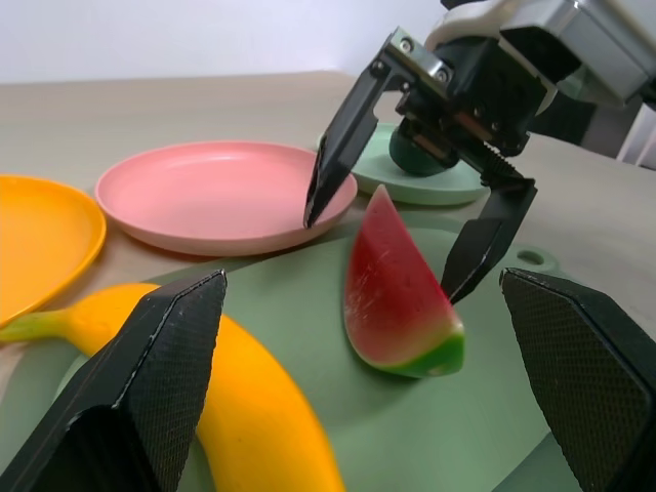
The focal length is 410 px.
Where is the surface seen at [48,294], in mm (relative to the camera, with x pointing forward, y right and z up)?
(197, -139, -23)

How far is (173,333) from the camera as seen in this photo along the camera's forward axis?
0.071 m

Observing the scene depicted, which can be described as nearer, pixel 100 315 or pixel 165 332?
pixel 165 332

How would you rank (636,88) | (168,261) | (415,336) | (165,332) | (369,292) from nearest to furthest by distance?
(165,332) < (636,88) < (415,336) < (369,292) < (168,261)

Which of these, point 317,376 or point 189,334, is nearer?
point 189,334

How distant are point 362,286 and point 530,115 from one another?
110 millimetres

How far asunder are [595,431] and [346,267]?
0.201 metres

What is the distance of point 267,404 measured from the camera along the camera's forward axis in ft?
0.442

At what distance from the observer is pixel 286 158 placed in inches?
15.25

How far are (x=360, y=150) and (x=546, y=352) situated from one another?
0.376 feet

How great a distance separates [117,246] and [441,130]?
211mm

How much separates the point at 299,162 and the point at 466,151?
0.683 feet

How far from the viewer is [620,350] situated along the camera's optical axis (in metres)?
0.062

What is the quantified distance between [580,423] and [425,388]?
12.2cm

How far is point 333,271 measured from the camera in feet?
0.853

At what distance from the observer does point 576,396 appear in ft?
0.236

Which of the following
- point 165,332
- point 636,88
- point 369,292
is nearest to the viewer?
point 165,332

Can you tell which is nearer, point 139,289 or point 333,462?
point 333,462

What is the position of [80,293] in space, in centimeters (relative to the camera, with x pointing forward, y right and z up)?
(22.1, -13.7, -2.5)

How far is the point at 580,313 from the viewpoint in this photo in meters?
0.071

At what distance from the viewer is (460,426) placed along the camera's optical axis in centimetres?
17.1

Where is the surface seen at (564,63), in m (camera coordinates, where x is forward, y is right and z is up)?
(0.130, 0.076, 0.060)

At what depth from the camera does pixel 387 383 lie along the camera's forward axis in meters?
0.188
